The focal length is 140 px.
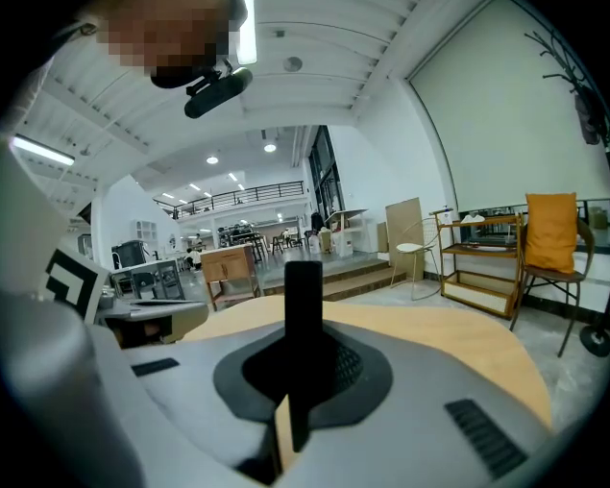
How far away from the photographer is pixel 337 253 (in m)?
2.77

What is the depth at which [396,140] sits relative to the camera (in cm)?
149.1

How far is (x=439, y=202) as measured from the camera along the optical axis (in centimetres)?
116.7

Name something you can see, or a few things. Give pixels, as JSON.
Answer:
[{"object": "table", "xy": [439, 333]}]

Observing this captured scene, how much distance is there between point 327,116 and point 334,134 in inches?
47.18

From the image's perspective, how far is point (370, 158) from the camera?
6.931ft

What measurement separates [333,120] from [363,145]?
2.211 feet

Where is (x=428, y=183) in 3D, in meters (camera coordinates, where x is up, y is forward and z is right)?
(0.667, 1.243, 1.363)

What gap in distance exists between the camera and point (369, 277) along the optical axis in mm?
1728

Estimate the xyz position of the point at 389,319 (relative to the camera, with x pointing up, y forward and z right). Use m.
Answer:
(-0.230, 0.375, 0.257)

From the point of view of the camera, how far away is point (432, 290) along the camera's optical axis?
1180 mm

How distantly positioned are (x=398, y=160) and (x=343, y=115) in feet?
4.47

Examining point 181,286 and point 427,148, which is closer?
point 427,148

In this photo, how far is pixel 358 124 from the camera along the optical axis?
6.852ft

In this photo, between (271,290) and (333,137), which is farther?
(333,137)

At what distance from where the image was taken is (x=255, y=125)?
1.86 metres

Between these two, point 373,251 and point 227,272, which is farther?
point 373,251

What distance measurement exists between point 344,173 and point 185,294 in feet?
12.82
